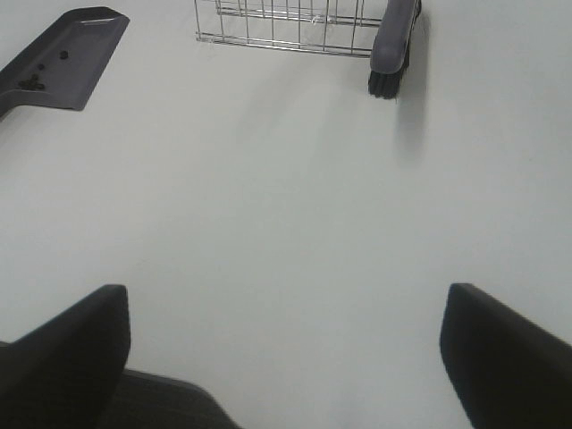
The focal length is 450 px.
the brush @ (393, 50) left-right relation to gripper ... right
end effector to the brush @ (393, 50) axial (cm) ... 27.6
